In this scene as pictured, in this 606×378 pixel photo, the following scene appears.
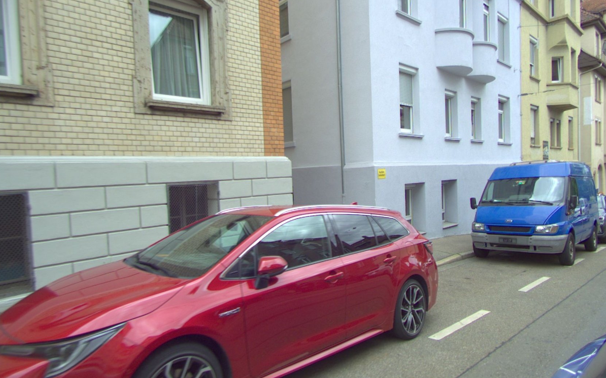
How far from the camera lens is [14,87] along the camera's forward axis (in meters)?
4.11

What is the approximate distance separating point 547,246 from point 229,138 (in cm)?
694

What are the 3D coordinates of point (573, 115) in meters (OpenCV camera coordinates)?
(16.85, -4.46, 23.69)

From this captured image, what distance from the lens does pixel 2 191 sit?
4.05m

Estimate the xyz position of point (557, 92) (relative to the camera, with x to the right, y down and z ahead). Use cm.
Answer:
(1336, -492, 1997)

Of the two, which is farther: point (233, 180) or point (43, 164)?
point (233, 180)

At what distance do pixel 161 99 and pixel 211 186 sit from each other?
1620 millimetres

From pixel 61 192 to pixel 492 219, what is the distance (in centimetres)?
858

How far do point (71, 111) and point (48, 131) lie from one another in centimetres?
40

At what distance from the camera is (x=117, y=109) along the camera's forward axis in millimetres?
5029

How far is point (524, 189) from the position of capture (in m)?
10.0

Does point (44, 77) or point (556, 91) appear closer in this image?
point (44, 77)

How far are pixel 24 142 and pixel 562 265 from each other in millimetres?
9845

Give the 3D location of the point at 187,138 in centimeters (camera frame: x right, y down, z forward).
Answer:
(-188, -79, 577)

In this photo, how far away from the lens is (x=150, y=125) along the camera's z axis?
5359 mm

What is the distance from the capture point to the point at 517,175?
9.33 m

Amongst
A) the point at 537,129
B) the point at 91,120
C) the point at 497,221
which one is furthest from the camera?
the point at 537,129

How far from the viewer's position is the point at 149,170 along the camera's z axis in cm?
526

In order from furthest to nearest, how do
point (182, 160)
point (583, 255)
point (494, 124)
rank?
point (494, 124)
point (583, 255)
point (182, 160)

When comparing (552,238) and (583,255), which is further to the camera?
(583,255)

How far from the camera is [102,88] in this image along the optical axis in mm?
4887

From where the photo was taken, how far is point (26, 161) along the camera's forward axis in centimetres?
422

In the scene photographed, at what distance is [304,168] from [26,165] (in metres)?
7.69
